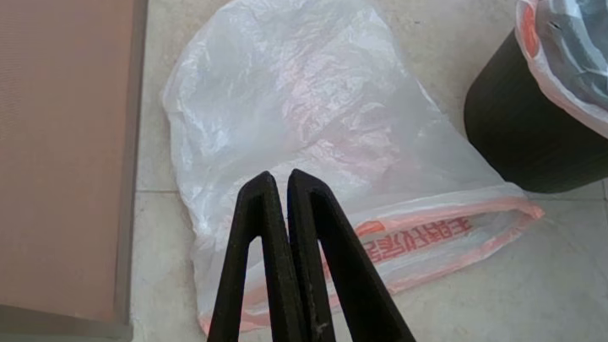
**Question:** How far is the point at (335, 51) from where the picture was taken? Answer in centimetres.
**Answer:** 69.6cm

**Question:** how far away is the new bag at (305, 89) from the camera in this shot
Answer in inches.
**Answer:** 26.8in

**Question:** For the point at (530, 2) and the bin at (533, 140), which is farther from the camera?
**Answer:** the bin at (533, 140)

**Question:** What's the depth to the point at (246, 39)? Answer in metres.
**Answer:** 0.649m

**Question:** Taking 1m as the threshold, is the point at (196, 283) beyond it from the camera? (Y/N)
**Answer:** N

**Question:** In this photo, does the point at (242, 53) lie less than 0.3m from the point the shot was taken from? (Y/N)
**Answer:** N

